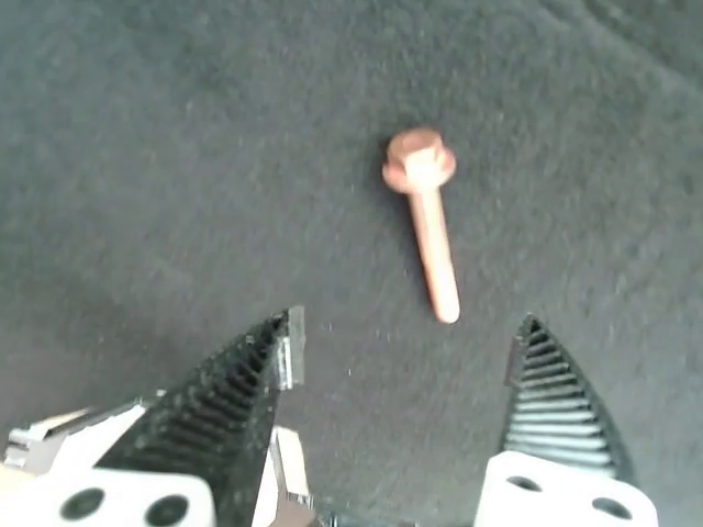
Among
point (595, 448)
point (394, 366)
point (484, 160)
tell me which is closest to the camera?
point (595, 448)

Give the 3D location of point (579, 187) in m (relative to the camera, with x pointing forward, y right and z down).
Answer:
(0.151, 0.071, -0.021)

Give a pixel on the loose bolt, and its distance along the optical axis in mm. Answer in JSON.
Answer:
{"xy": [422, 231], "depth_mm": 155}

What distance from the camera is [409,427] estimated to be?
0.222m

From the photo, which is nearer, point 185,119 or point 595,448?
point 595,448

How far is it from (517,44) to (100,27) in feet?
0.373

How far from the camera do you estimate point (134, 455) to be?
0.082m

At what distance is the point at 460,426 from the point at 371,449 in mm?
44

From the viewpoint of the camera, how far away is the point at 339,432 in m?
0.228

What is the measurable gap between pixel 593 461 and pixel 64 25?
0.543 ft

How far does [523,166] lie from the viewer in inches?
5.86

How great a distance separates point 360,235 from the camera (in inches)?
6.62

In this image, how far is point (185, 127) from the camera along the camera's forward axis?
153 mm

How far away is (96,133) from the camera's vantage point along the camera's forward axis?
157 millimetres

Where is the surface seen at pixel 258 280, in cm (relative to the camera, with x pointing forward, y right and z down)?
(18.3, -3.1, 0.9)

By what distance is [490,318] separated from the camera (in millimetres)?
182

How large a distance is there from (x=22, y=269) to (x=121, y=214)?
5.2 cm

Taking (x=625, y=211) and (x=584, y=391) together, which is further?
(x=625, y=211)
